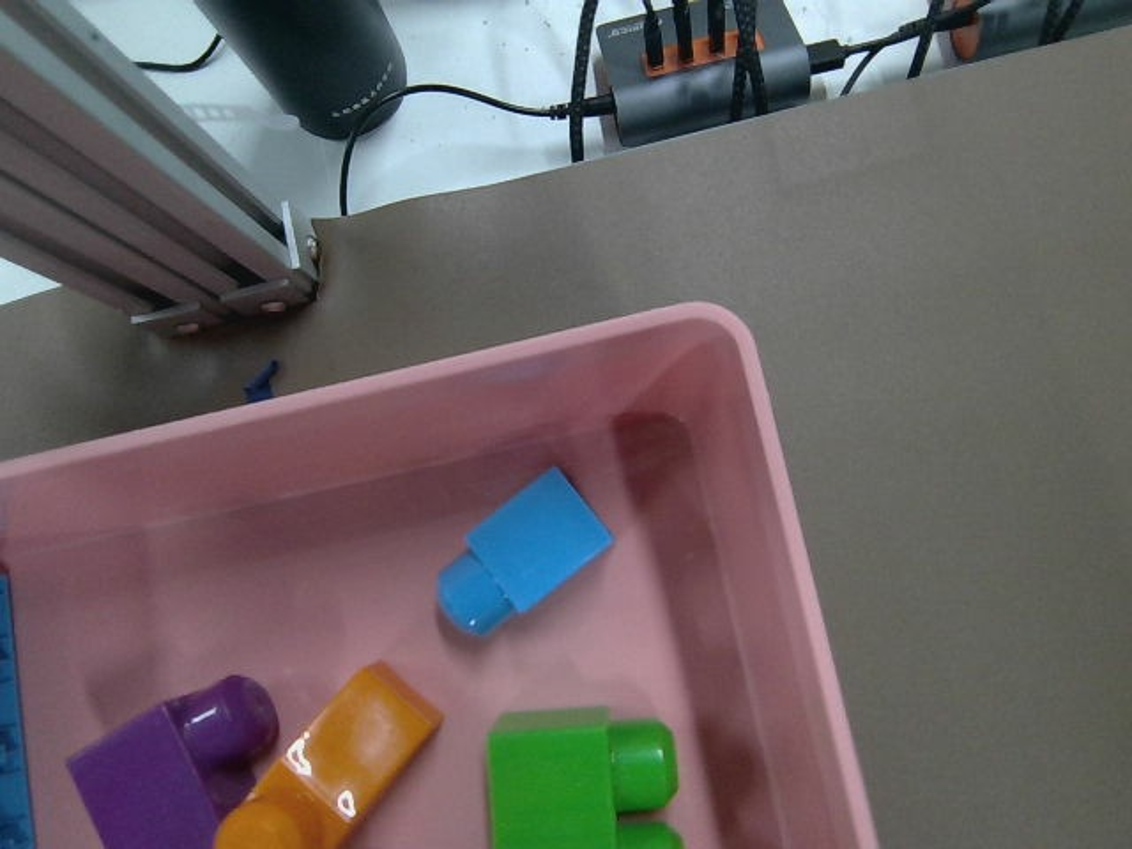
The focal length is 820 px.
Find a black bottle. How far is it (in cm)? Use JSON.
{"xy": [328, 57], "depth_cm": 38.1}
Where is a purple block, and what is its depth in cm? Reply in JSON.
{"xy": [160, 782], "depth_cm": 26.3}
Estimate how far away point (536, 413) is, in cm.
26.0
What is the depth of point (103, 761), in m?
0.265
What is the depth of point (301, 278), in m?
0.300
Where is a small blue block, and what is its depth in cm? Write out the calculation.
Location: (543, 535)
Edge pixels: (446, 614), (584, 503)
Apparent span = √((584 − 446)² + (614 − 503)²) = 177 px
Physical span ≈ 5.8 cm
Depth = focal length × physical span / apparent span = 820 × 5.8 / 177 = 26.9 cm
